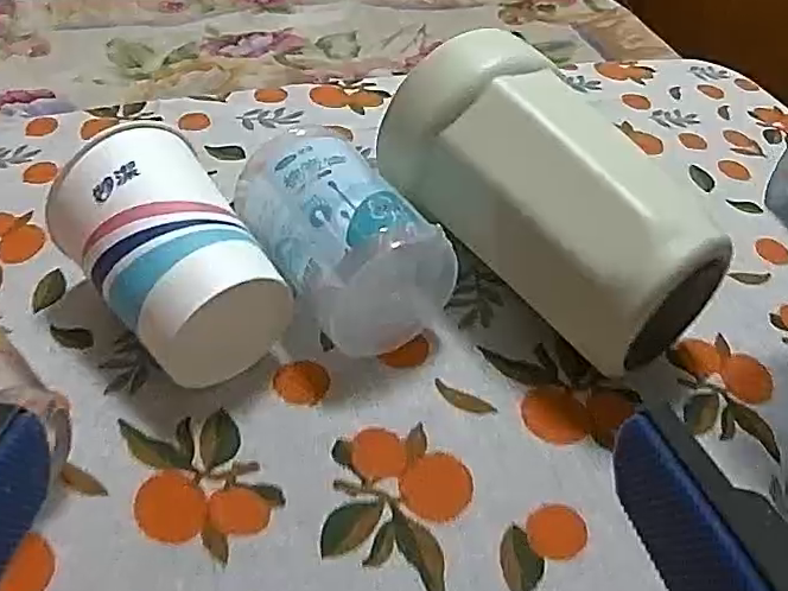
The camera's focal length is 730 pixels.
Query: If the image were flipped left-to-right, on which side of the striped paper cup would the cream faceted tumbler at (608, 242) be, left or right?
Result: left
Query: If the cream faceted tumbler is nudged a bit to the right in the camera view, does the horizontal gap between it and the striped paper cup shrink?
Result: no
